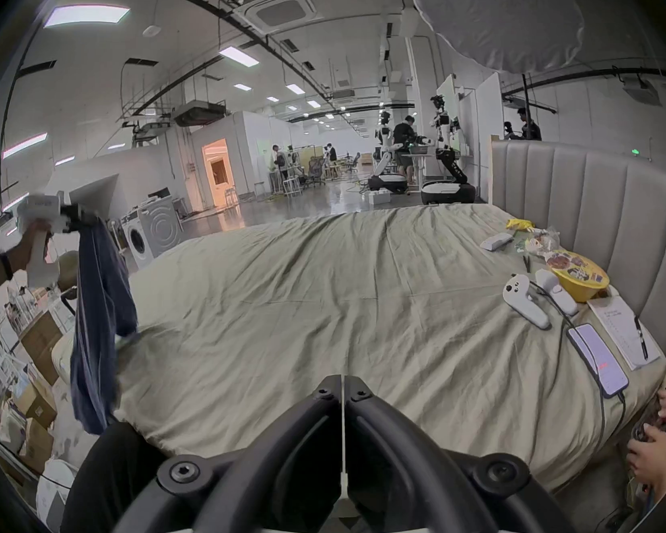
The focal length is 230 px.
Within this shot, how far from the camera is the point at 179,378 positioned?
324 millimetres

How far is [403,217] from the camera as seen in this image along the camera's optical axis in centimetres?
95.0

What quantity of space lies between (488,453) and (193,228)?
609.3cm

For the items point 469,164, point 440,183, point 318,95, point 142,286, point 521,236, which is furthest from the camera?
point 318,95

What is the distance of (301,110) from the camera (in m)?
6.42

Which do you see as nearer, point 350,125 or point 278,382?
point 278,382

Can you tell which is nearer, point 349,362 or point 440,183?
point 349,362

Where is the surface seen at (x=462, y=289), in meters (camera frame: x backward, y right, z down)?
(-0.436, 0.279, 0.047)

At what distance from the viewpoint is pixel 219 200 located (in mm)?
6743

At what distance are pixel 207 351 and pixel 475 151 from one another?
154.86 inches

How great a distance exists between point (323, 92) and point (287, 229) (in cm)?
756.0

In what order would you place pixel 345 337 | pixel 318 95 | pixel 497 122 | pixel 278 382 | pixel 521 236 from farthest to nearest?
pixel 318 95, pixel 497 122, pixel 521 236, pixel 345 337, pixel 278 382

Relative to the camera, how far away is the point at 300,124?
6497 mm

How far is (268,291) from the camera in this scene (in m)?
0.55

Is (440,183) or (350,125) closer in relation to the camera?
(440,183)

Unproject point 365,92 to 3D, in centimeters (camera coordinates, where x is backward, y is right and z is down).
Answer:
(-601.2, 98.5, -568.3)

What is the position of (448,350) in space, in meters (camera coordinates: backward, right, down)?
(-0.309, 0.179, 0.130)

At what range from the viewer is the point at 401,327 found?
0.38 m

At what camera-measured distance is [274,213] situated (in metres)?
4.32

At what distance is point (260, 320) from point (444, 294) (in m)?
0.39

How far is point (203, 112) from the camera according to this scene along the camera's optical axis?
5.15 metres

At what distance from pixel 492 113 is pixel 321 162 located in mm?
4979

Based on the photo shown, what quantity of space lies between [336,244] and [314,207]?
353.3cm
